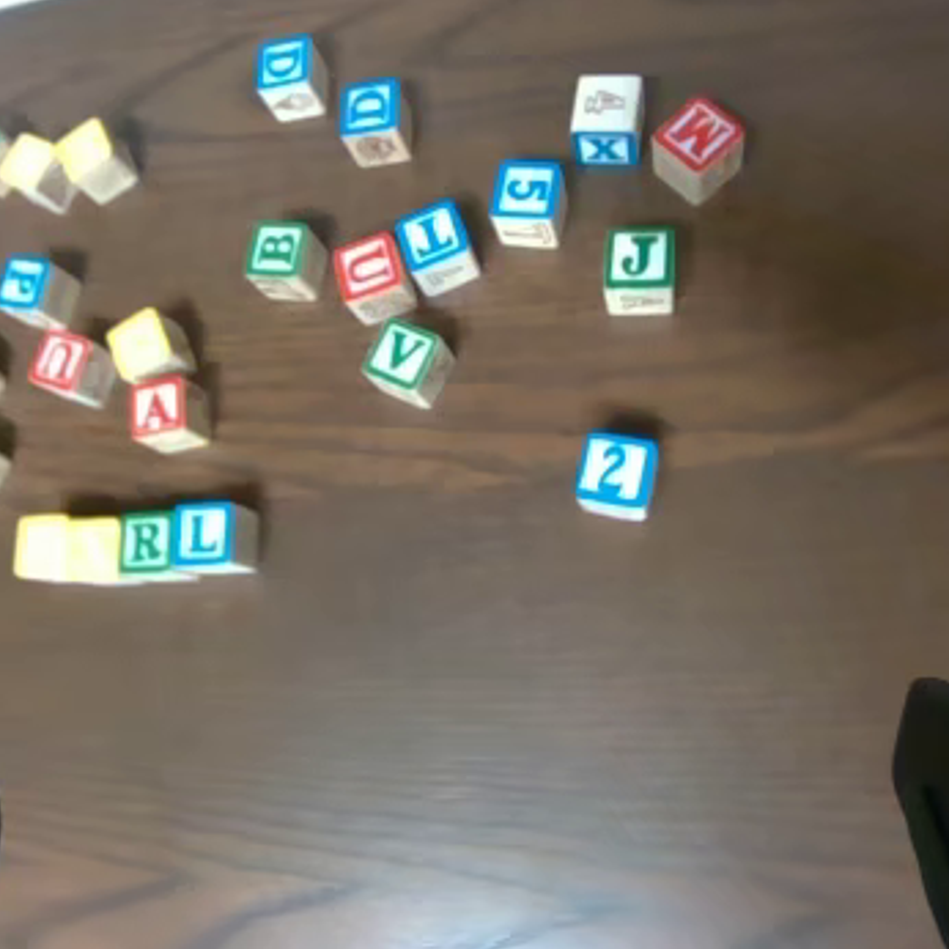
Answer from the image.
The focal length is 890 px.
Only counting the approach direction, the blue block at (x=431, y=229) is forward of the fingertip plane by 0.364 metres.
The off-center distance of the blue block at (x=431, y=229) from the gripper centerline is 0.006 metres to the right.
